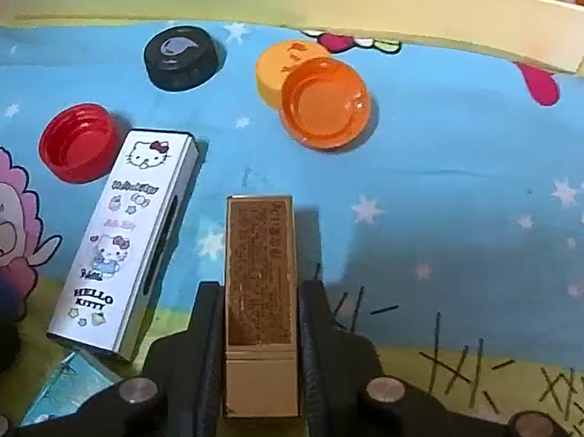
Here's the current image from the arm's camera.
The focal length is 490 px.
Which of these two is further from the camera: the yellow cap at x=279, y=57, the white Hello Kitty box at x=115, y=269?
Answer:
The yellow cap.
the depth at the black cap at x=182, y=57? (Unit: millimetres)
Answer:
Around 189 millimetres.
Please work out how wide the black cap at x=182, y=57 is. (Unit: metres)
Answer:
Around 0.029 metres.
